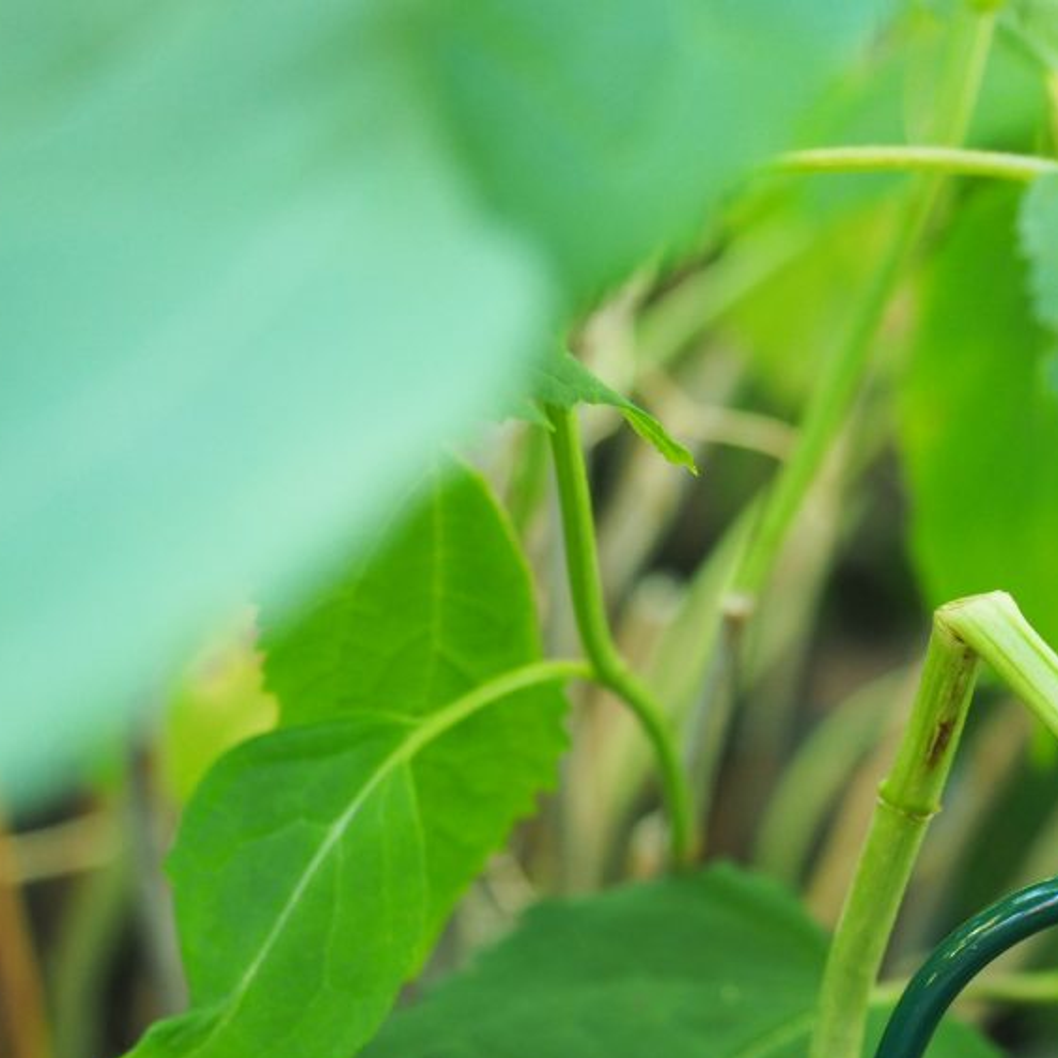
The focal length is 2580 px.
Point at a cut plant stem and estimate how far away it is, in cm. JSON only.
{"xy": [886, 880], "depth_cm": 35.9}
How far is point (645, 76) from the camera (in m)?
0.28
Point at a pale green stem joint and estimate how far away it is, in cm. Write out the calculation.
Location: (604, 630)
Edges: (544, 412), (686, 867)
Apparent size = √((686 − 544)² + (867 − 412)²) = 477 px
Physical size ≈ 7.5 cm
Depth = focal length × physical size ÷ apparent size = 2580 × 7.5 ÷ 477 = 40.6 cm
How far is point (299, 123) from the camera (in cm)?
26.9
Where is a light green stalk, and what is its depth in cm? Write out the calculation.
Location: (863, 324)
Edges: (739, 606), (993, 19)
Apparent size = √((993 − 739)² + (606 − 19)²) = 640 px
Physical size ≈ 11.9 cm
Depth = focal length × physical size ÷ apparent size = 2580 × 11.9 ÷ 640 = 48.0 cm
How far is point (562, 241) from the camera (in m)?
0.27
